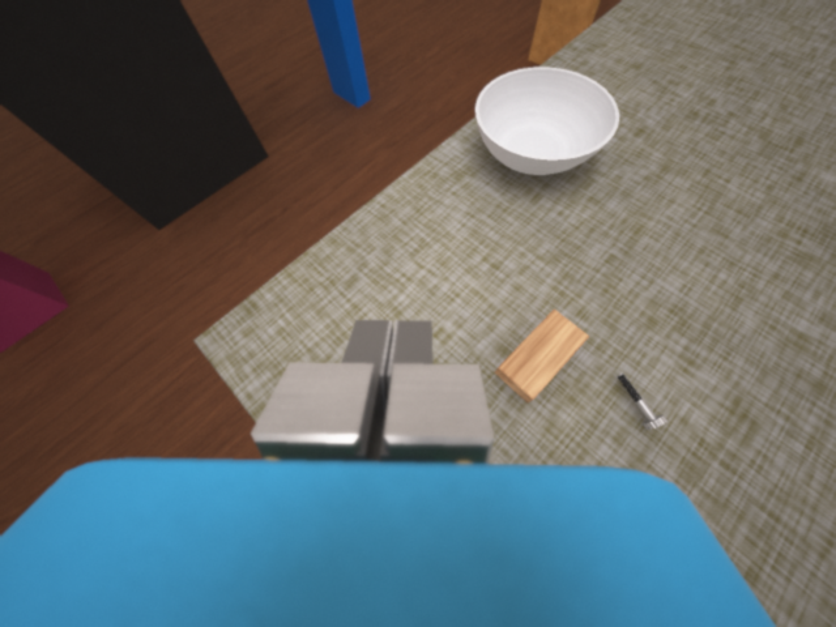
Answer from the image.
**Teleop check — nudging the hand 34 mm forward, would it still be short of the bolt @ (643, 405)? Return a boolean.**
True

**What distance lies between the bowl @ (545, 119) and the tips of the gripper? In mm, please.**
348 mm.

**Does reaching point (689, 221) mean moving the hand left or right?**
Right.

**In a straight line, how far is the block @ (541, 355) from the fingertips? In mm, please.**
155 mm.

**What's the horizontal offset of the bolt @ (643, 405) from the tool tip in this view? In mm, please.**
162 mm to the right.

